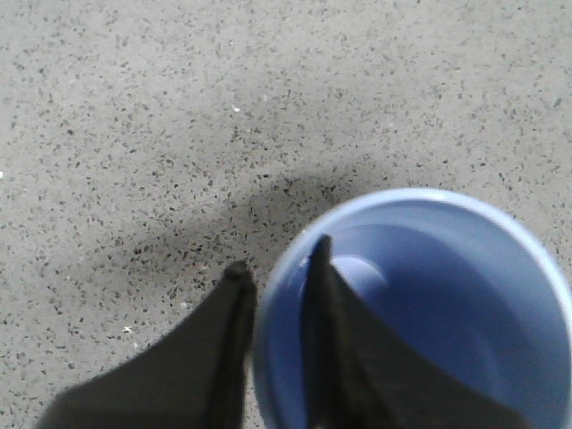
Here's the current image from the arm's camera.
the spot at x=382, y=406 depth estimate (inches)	2.4
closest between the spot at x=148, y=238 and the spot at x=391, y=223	spot at x=391, y=223
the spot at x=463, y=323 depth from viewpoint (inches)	5.8
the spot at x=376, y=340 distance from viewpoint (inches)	3.2
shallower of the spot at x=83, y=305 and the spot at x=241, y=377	spot at x=241, y=377
